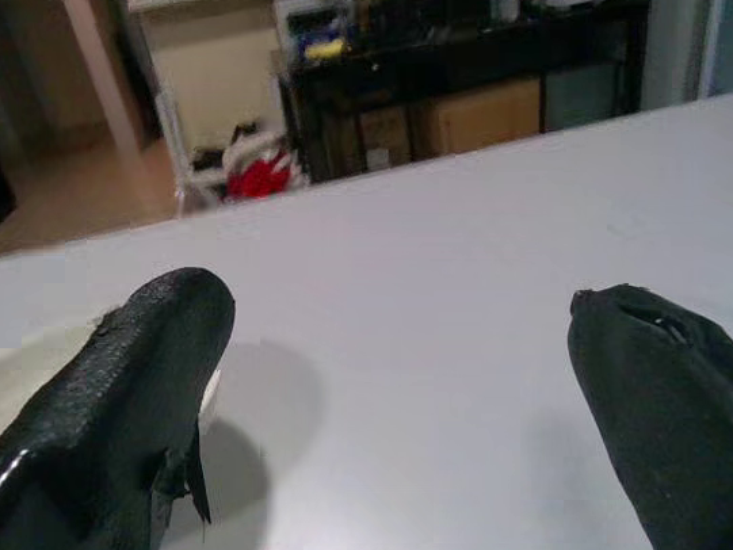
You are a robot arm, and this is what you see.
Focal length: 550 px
Which is at a greater distance from the camera, the surface at (695, 394) or the surface at (361, 484)?
In terms of distance to the camera, between the surface at (695, 394) and the surface at (361, 484) the larger belongs to the surface at (361, 484).
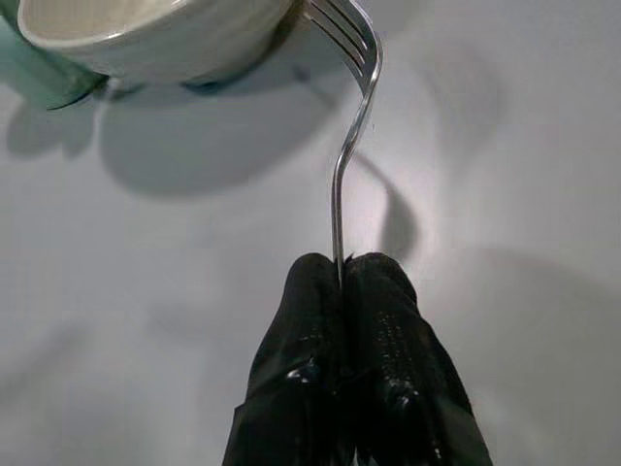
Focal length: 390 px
Which is at a greater distance from the camera, the surface at (487, 223) or the surface at (158, 255)?
In terms of distance to the camera, between the surface at (487, 223) and the surface at (158, 255) the larger belongs to the surface at (158, 255).
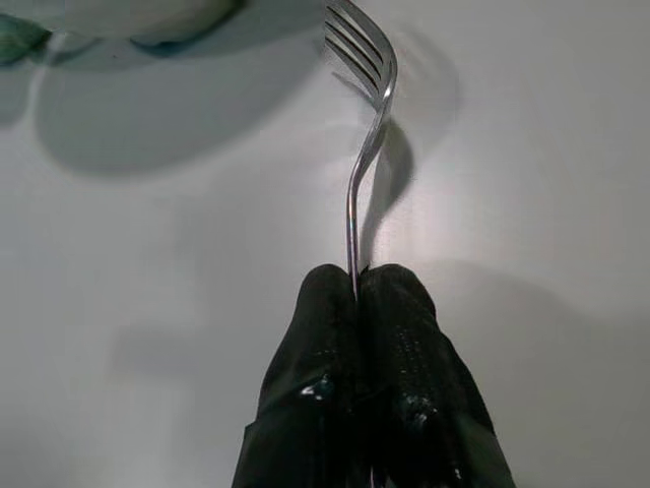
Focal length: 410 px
Which is at a greater distance from the camera, the surface at (274, 58) or the surface at (260, 172)?
In terms of distance to the camera, between the surface at (274, 58) and the surface at (260, 172) the larger belongs to the surface at (274, 58).
